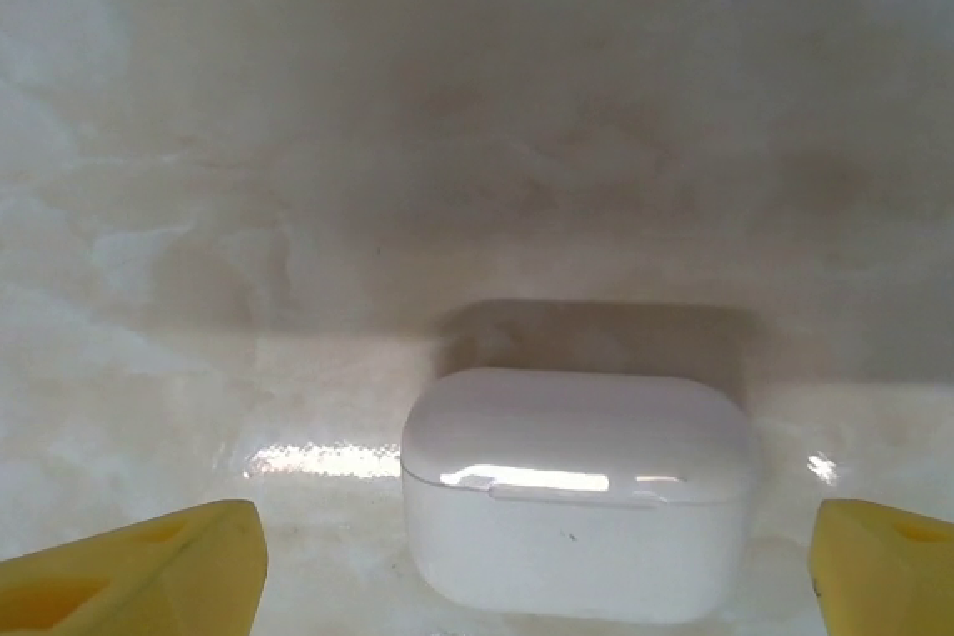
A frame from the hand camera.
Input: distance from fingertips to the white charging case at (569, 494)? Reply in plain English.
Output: The distance from the fingertips to the white charging case at (569, 494) is 0.5 inches.
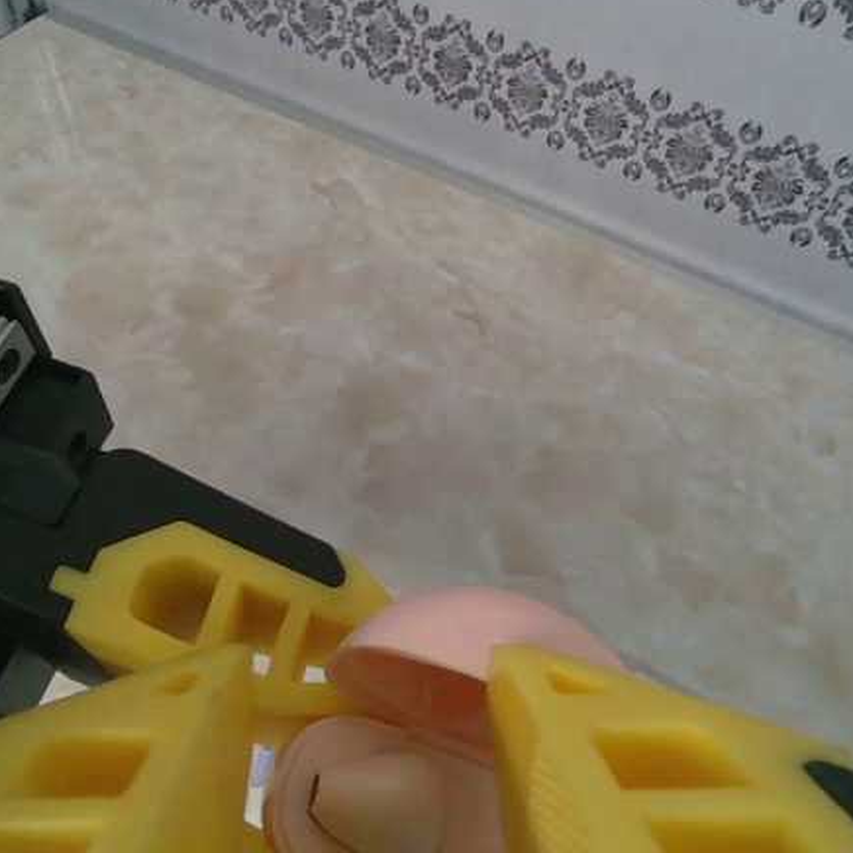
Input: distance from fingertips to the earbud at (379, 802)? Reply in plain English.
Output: The distance from the fingertips to the earbud at (379, 802) is 0.6 inches.
